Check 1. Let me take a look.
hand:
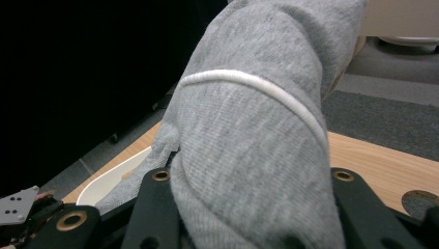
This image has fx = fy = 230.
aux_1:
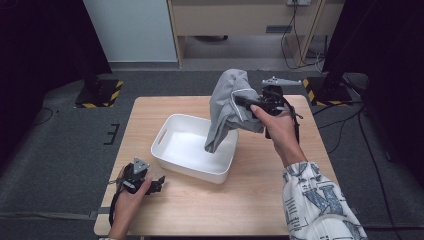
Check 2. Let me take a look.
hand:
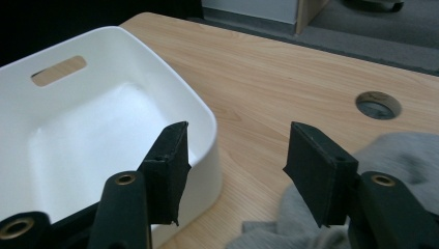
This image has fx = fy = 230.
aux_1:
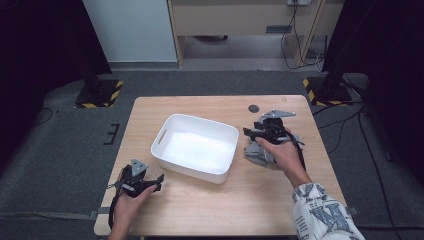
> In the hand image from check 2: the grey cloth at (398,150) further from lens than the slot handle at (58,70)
nope
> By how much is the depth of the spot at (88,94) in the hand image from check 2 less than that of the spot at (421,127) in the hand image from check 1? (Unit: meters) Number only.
0.71
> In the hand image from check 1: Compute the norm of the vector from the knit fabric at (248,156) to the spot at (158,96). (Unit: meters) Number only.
1.65
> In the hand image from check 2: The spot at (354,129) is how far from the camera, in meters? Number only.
0.26
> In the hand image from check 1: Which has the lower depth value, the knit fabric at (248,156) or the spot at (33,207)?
knit fabric at (248,156)
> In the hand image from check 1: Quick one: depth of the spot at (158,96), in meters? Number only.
1.63
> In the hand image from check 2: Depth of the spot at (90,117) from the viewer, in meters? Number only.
0.34
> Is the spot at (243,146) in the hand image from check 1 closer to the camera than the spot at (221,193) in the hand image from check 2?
yep
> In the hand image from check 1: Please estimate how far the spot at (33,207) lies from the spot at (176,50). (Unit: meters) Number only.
1.40
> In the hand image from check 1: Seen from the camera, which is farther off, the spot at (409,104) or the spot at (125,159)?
spot at (409,104)
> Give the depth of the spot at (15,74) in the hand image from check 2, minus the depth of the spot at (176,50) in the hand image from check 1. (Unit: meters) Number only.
-1.29
